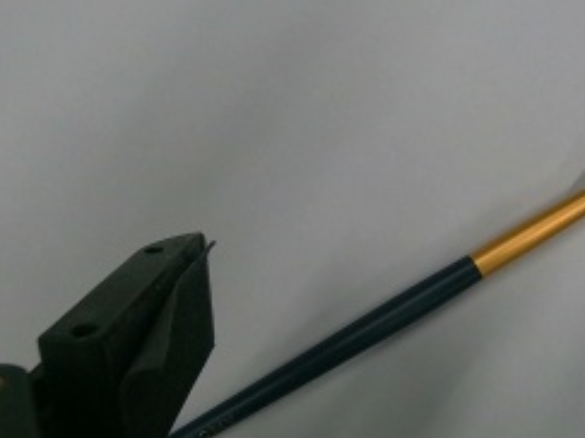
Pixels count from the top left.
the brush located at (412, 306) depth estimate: 12.9cm
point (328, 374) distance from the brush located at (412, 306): 2.8cm
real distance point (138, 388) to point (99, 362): 0.7cm
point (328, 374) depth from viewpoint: 13.4cm
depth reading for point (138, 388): 7.0cm
